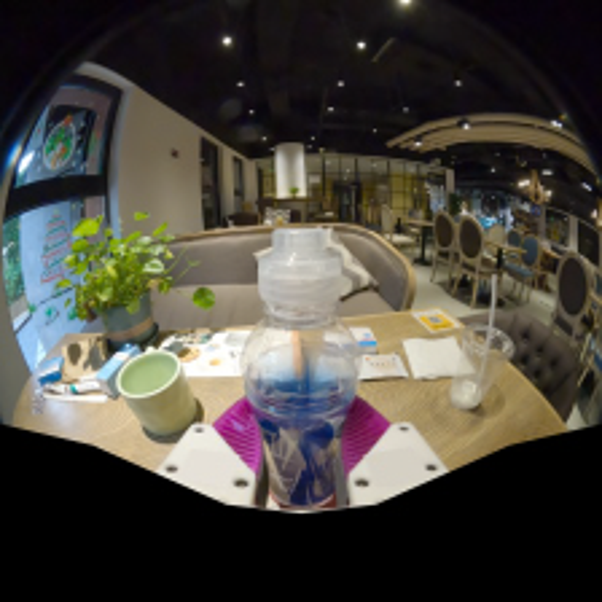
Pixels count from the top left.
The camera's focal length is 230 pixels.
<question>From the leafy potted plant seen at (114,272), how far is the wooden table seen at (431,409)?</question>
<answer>55.6 centimetres</answer>
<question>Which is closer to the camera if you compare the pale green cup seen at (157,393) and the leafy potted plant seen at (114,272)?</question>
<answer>the pale green cup</answer>
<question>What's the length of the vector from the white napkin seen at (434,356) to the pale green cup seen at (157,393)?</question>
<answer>44.0 centimetres</answer>
